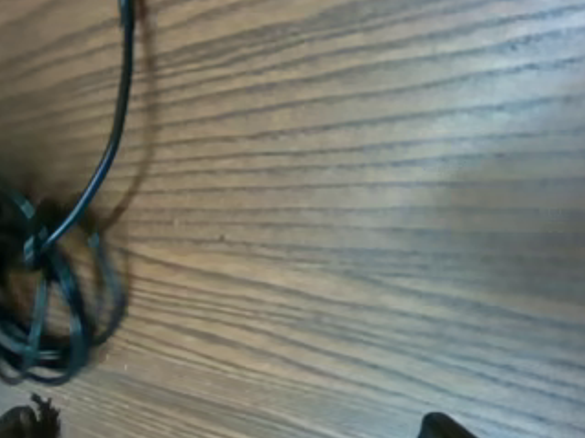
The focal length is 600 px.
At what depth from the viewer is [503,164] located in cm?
20.6

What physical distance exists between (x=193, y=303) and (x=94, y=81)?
11.7 cm

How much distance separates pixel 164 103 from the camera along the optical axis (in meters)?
0.263

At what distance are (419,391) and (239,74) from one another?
0.145 meters

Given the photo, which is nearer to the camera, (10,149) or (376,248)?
(376,248)

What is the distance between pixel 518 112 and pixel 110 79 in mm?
178

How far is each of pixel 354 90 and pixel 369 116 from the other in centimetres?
1.1

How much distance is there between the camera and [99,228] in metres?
0.294

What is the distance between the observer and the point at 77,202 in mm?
278

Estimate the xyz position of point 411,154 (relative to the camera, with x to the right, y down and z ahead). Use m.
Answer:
(0.042, -0.023, 0.219)

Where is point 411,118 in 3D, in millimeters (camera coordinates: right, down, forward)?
(42, -36, 216)

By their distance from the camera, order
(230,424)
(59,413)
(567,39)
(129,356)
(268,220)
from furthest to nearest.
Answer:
(59,413) → (129,356) → (230,424) → (268,220) → (567,39)

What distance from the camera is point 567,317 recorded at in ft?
0.675

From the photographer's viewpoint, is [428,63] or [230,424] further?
[230,424]

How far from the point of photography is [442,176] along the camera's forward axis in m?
0.215

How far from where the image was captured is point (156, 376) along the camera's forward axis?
294mm

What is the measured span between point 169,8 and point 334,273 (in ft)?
0.438

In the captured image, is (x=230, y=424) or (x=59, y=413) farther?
(x=59, y=413)

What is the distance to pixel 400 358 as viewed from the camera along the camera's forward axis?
23.4 cm

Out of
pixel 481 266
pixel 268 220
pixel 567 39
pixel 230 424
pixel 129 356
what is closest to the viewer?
pixel 567 39

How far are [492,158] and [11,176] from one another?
24.9 cm

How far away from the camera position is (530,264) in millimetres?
208

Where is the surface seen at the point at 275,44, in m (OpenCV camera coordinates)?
(-0.007, -0.069, 0.235)
